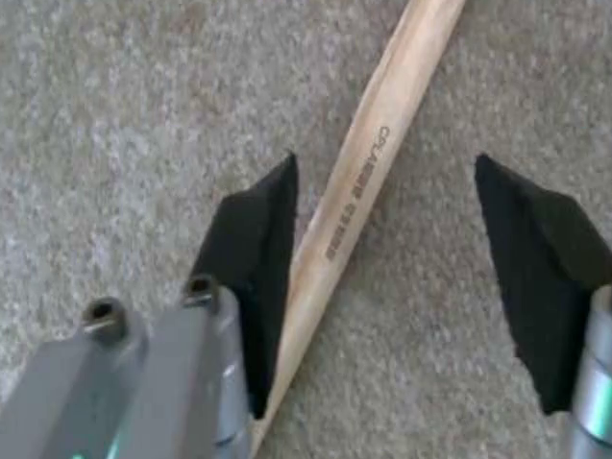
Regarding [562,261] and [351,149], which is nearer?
[562,261]

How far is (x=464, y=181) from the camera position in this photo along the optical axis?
0.459ft

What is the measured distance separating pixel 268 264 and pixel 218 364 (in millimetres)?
20

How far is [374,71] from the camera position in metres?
0.149

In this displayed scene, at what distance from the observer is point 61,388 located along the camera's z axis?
72mm

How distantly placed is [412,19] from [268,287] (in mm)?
77

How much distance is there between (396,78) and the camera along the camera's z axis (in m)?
0.134

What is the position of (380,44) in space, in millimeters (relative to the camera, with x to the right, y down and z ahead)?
(24, -45, 148)

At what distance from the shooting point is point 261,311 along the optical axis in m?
0.089

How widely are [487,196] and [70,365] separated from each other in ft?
0.309

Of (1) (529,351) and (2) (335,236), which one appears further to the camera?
(2) (335,236)

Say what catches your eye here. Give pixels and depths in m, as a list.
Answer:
- wooden stick (388, 129): 0.136 m

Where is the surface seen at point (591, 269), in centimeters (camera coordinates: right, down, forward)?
(5.2, 0.6, 8.0)

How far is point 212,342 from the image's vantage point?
0.078m

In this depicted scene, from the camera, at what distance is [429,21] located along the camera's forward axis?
130mm

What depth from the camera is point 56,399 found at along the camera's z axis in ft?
0.230

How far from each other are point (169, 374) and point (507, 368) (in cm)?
10.8
